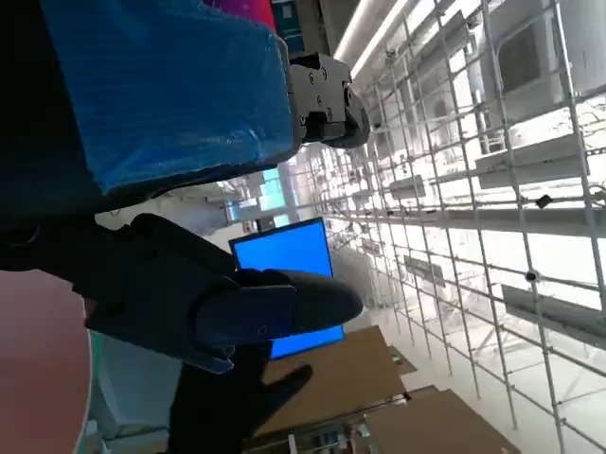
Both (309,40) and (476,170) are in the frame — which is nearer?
(476,170)

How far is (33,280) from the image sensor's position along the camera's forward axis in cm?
30.2

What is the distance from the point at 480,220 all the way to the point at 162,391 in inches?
132.47

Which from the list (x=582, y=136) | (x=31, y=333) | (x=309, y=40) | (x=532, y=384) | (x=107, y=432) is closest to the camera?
(x=31, y=333)

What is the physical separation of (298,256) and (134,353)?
66.0 centimetres

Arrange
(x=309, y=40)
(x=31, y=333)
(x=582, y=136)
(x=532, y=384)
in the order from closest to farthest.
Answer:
(x=31, y=333)
(x=582, y=136)
(x=532, y=384)
(x=309, y=40)

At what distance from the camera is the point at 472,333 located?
4.158 m

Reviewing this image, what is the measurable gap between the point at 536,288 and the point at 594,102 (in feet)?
5.085

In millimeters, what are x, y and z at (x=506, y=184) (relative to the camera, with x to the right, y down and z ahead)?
(1807, -394, 3262)

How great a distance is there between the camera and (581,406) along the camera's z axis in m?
2.902

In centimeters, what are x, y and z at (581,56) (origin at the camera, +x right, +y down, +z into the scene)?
(184.1, -114.0, 241.9)

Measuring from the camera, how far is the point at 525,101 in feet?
9.538

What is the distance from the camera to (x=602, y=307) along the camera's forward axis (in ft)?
8.402

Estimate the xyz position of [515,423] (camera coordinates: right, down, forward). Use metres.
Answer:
(1.965, 1.784, 3.378)

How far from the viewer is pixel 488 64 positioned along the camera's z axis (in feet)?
10.535

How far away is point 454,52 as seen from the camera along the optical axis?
3575 mm

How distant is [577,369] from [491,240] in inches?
50.18

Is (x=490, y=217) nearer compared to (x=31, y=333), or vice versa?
(x=31, y=333)

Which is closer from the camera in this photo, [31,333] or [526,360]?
[31,333]

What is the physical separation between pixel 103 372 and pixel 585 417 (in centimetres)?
344.4

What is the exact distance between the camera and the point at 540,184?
292.5 centimetres

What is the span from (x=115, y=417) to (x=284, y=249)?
2.555ft

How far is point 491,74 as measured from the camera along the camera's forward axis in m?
3.173
